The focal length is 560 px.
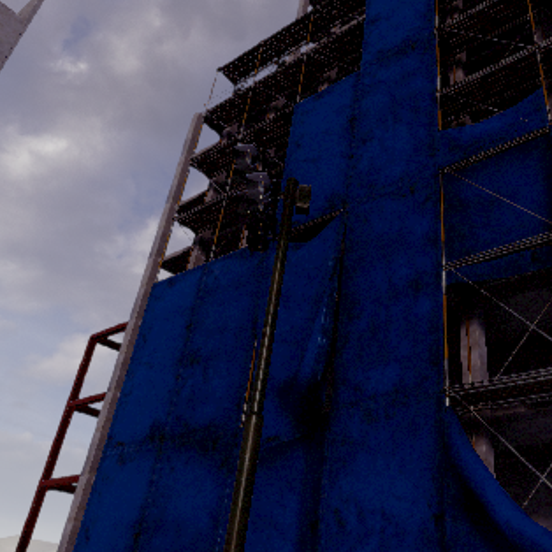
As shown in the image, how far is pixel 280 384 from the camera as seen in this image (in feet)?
63.1

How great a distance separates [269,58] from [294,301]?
68.7ft

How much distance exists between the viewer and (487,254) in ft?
52.5

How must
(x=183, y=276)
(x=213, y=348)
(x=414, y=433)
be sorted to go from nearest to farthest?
(x=414, y=433) → (x=213, y=348) → (x=183, y=276)

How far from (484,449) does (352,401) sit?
161 inches

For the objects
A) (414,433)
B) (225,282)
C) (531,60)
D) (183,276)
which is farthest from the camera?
(183,276)

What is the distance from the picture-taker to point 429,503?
45.8 ft

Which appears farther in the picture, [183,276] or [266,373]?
[183,276]

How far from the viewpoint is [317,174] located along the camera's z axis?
23922 mm

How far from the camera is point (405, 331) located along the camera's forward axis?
16876mm

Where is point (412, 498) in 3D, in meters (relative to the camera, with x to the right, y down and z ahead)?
(3.56, 5.72, 14.36)

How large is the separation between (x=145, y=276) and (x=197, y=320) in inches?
400

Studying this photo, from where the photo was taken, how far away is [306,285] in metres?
20.7

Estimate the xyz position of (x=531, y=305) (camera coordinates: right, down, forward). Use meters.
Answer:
(8.39, 0.97, 17.30)

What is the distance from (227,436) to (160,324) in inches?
322

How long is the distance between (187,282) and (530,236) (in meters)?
16.2

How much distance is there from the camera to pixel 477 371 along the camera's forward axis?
16441mm

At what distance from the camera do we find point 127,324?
33.2m

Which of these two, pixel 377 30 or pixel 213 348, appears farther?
pixel 377 30

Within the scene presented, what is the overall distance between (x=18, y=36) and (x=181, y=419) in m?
27.1

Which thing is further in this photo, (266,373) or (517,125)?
(517,125)

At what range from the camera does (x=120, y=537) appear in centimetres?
2202

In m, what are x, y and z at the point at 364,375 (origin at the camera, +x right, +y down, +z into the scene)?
(2.80, 3.04, 17.23)
